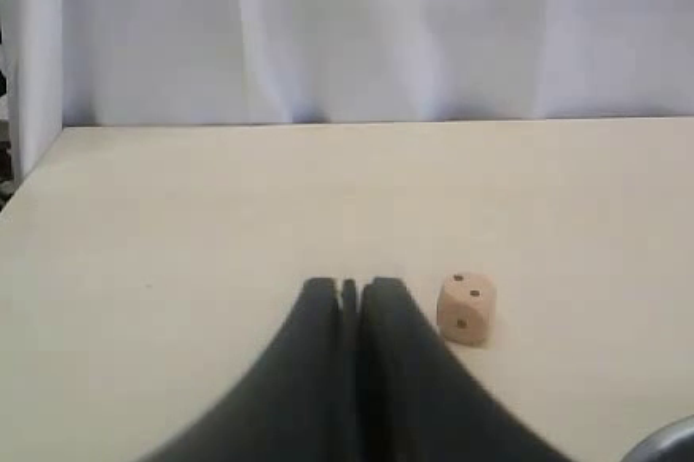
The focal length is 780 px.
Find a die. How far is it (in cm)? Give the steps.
Position in the image: (466, 308)
Endpoints: (460, 342), (470, 273)
Size in the image = sqrt((470 - 460)^2 + (342 - 273)^2) = 70 px
Physical size: about 3.8 cm
Distance = focal length * physical size / size in the image = 780 * 3.8 / 70 = 42.3 cm
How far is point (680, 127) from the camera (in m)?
0.68
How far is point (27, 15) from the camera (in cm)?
61.0
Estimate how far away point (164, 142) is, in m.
0.67
